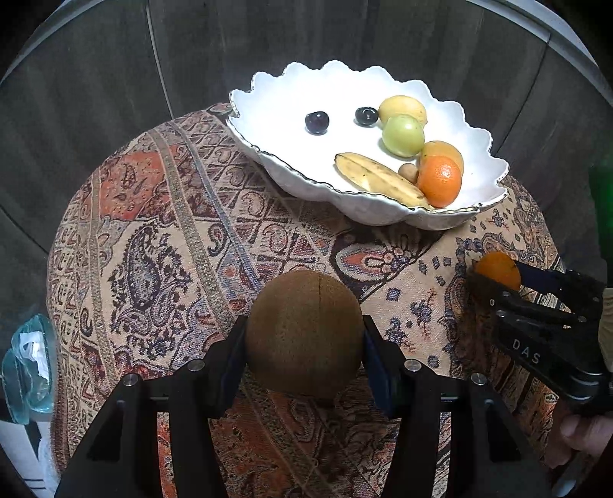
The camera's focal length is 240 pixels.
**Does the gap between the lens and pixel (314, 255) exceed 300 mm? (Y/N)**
N

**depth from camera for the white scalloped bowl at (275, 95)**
The depth is 222 mm.

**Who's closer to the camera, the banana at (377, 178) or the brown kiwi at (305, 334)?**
The brown kiwi, I think.

